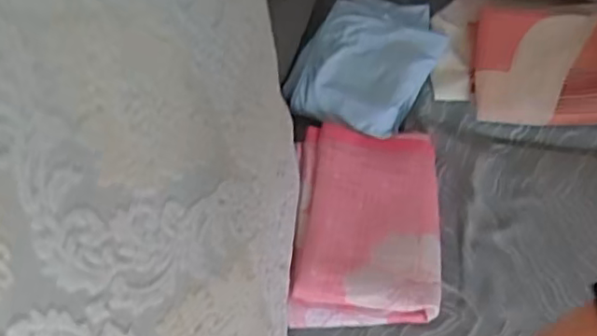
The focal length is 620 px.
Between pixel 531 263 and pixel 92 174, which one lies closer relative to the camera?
pixel 92 174

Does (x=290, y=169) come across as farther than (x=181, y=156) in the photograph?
Yes

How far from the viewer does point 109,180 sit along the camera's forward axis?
53.3 centimetres

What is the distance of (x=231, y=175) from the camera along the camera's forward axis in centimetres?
65.9

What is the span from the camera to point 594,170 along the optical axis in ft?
2.828

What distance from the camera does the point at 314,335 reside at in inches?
30.53

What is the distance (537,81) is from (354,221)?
358mm

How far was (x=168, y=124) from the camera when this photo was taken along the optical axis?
601 mm

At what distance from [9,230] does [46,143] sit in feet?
0.241

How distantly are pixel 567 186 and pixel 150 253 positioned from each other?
59.6cm

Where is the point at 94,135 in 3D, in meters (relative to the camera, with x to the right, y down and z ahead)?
(-0.164, -0.025, 0.530)

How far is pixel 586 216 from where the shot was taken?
820mm

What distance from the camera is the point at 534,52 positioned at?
91.4 centimetres

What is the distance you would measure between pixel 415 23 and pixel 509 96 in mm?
193

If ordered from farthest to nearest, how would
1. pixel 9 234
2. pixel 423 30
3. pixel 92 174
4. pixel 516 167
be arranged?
pixel 423 30 → pixel 516 167 → pixel 92 174 → pixel 9 234

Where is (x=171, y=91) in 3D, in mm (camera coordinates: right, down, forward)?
(-118, -71, 611)

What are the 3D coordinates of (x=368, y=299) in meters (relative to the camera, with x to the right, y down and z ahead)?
(0.089, 0.165, 0.761)

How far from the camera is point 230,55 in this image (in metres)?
0.703

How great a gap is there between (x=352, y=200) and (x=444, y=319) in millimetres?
199

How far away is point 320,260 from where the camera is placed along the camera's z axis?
2.576 ft

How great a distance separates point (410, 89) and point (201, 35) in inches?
14.92

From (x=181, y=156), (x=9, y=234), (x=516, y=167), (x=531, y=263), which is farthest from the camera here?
(x=516, y=167)
